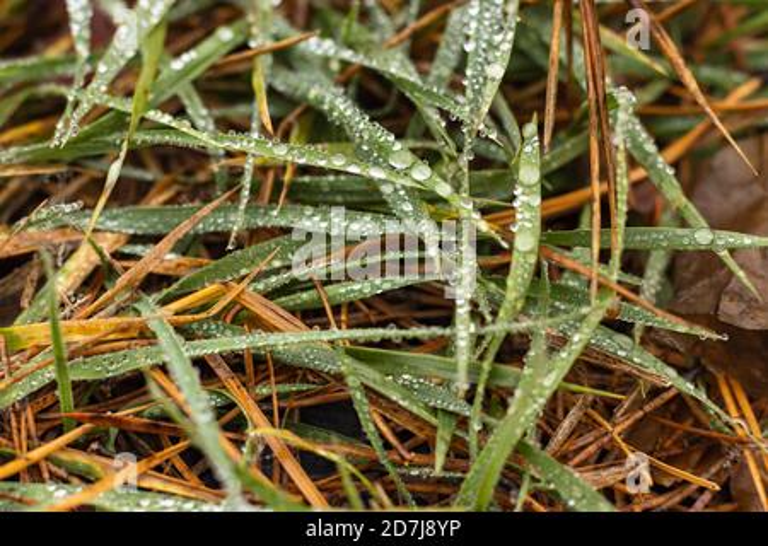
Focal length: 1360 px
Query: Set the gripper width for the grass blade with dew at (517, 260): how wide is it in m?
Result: 0.004 meters.
